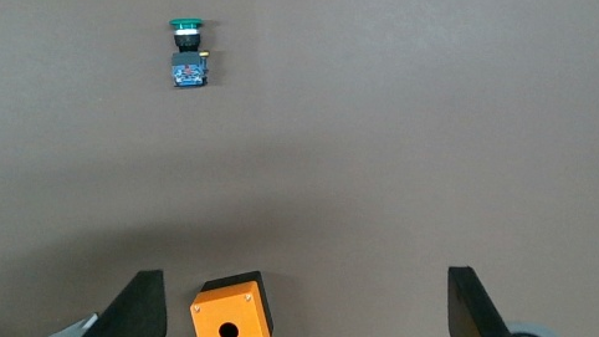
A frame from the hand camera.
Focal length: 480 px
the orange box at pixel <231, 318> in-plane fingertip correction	Left 106 millimetres and down 229 millimetres.
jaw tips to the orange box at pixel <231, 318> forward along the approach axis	352 millimetres.
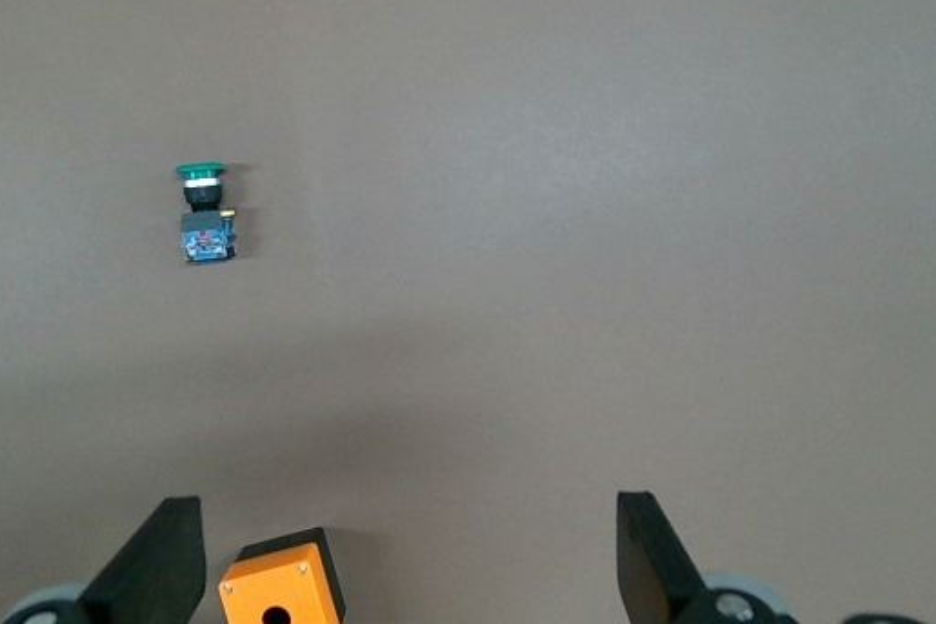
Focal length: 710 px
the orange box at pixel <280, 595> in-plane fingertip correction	Left 121 millimetres and down 248 millimetres.
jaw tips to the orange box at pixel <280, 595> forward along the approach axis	347 millimetres.
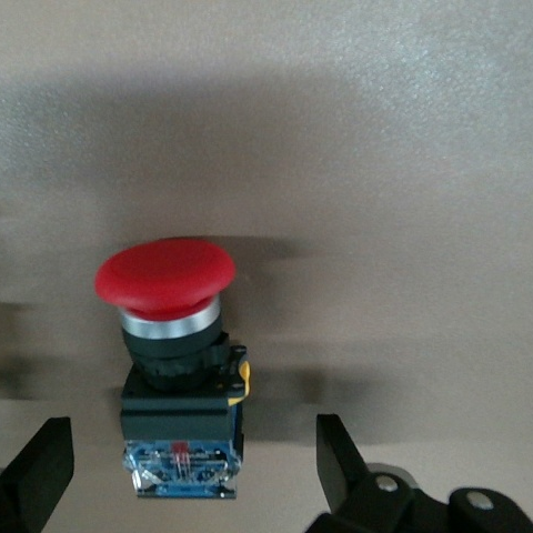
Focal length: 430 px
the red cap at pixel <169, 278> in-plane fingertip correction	Left 4 millimetres and up 62 millimetres.
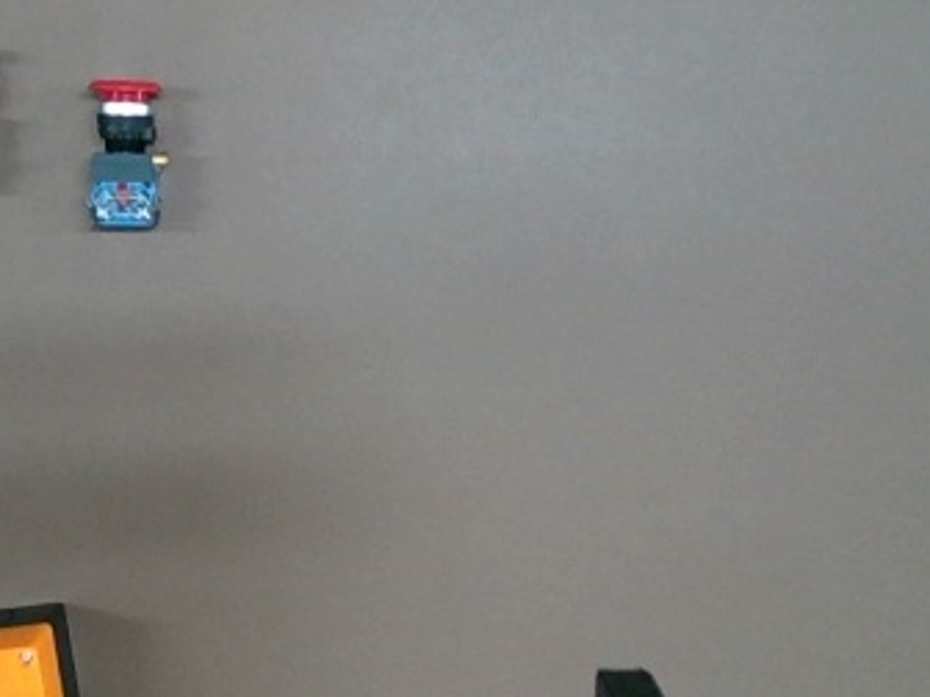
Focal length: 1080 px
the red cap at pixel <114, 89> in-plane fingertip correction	Left 109 millimetres and up 124 millimetres.
